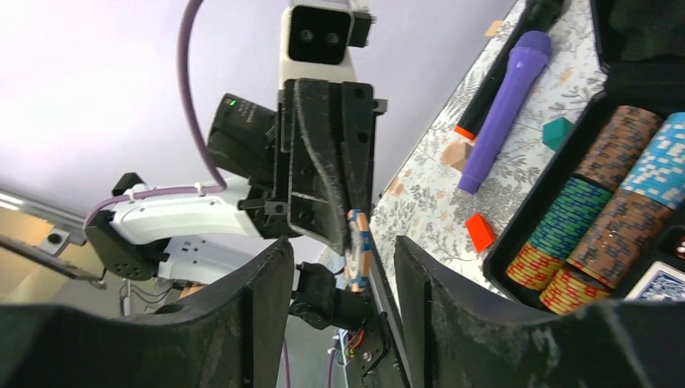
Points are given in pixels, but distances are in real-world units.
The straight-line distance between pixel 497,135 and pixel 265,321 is 45.9 cm.
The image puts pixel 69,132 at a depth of 68.8 cm.
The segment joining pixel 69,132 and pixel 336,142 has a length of 72.4 cm.
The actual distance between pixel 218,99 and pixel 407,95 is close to 38.8 cm.
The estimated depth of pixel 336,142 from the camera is 22.2 cm.
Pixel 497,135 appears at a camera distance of 47.4 cm.
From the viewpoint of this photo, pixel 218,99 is 69.6 cm away.
